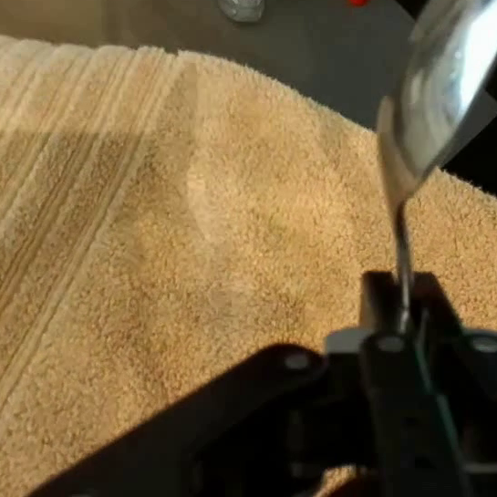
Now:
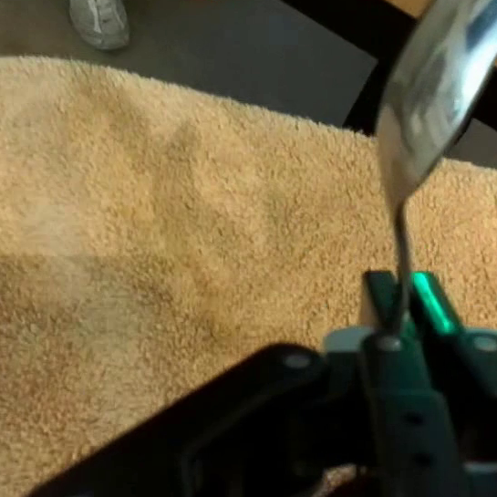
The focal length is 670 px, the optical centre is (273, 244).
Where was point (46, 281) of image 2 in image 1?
[189, 259]
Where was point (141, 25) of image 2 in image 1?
[275, 4]
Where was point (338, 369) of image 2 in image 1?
on the gripper
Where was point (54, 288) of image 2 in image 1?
[194, 266]
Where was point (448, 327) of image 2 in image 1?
on the gripper
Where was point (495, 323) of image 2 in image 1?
out of view
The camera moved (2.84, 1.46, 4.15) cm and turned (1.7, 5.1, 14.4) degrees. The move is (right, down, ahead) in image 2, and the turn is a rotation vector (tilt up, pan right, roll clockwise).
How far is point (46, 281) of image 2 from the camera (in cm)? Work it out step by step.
Match in image 1: (189, 259)
Lens distortion: small
With the camera's turn undone = (189, 259) rotated by (-1.7, -5.1, -14.4) degrees = (137, 307)
Disparity in x = 137 - 46 = 91 px
Pixels from centre = 137 - 273 = -136 px
Depth = (focal length · move right - pixels from centre · move ahead) / disparity = (670 · 2.84 - (-136) · 4.15) / 91 = (1902.8 - (-564.4)) / 91 = 2467.2 / 91 = 27.1 cm
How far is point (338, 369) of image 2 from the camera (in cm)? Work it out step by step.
Match in image 1: it moves with the camera, so can't triangulate
Depth by eye ≈ 12.8 cm
